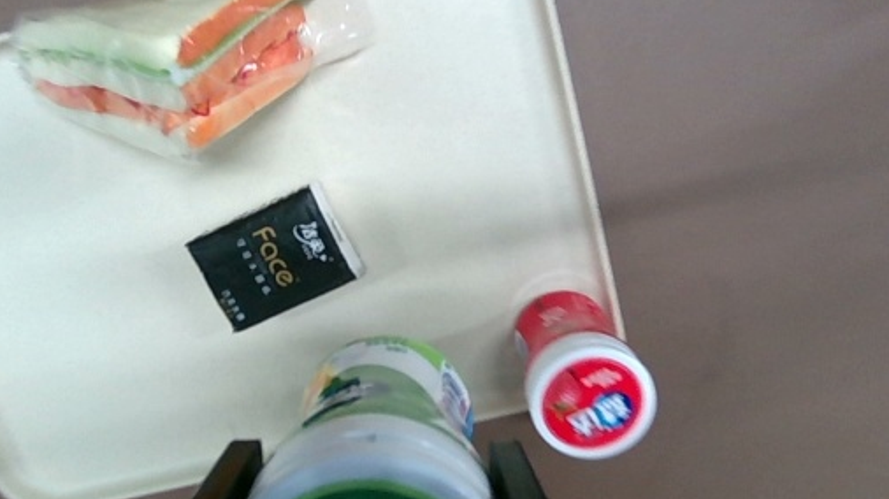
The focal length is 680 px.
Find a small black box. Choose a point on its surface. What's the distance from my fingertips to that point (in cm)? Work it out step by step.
Where the fingertips would meet: pixel (381, 465), depth ≈ 15.5 cm
Small black box: pixel (274, 255), depth ≈ 34.2 cm
Forward = object depth - fingertip depth = 34.2 - 15.5 = 18.7 cm
Right of the fingertips ≈ -6.6 cm
Down from the fingertips ≈ -4.2 cm
Straight-line distance = √(forward² + right² + down²) = √(18.7² + (-6.6)² + (-4.2)²) = 20.3 cm
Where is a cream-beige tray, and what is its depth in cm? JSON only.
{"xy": [13, 339], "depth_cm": 39.1}
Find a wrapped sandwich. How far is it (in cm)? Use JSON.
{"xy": [188, 48], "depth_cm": 25.3}
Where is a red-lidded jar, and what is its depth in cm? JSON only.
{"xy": [587, 376], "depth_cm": 29.6}
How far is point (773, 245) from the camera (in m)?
0.364
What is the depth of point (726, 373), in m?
0.383
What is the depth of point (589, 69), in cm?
34.6
